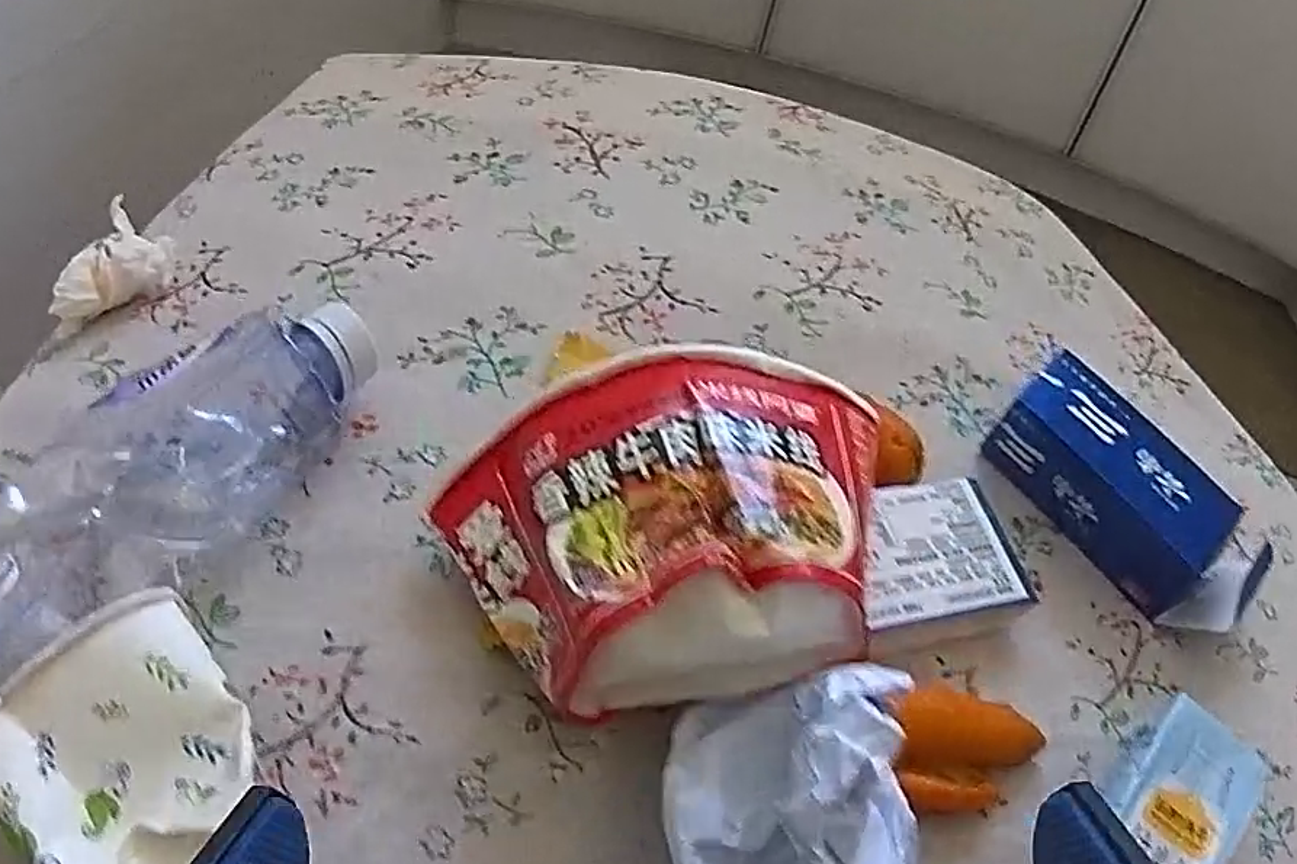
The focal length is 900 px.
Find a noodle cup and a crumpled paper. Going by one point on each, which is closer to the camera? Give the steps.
Noodle cup: pixel (677, 517), depth ≈ 23.2 cm
Crumpled paper: pixel (793, 822), depth ≈ 18.8 cm
Compare the depths: 18.8 < 23.2
Closer to the camera: crumpled paper
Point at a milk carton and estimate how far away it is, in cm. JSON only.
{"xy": [1185, 815], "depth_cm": 24.4}
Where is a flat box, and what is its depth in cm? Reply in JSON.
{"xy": [946, 561], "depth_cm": 30.2}
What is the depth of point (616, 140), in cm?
42.7
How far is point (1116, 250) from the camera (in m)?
1.008
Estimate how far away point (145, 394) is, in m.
0.251
